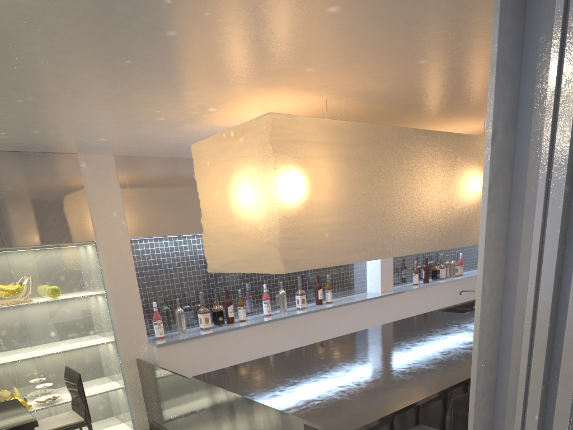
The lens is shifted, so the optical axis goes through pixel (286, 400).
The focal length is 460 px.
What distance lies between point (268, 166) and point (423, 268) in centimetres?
265

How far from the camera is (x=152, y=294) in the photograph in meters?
2.30

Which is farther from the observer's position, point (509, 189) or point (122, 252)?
point (122, 252)

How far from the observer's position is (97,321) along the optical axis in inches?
80.0

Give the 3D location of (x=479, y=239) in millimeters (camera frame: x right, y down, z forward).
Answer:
(294, -244, 699)

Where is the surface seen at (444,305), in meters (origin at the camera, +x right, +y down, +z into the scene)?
(1.22, -0.73, 3.57)

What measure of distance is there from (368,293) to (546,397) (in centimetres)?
265

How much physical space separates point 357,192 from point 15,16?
3.25 feet

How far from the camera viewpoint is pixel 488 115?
2.11ft

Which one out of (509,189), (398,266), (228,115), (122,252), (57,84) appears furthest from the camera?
(398,266)

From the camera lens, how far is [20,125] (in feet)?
4.52

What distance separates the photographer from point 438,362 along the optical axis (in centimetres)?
169

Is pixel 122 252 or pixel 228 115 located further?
pixel 122 252

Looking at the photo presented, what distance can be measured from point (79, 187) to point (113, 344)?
0.65 metres

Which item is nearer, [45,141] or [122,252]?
[45,141]

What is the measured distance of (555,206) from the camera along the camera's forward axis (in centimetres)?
61

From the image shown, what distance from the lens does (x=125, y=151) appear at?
1.88 m

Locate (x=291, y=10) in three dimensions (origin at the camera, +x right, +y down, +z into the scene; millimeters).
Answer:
(9, -685, 809)

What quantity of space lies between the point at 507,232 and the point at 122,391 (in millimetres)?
1846

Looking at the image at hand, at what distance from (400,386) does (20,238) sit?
154 cm

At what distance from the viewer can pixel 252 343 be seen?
250 cm

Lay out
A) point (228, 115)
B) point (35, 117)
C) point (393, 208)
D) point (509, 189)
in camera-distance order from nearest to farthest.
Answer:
point (509, 189) → point (35, 117) → point (228, 115) → point (393, 208)

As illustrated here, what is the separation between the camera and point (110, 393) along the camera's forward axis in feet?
7.02
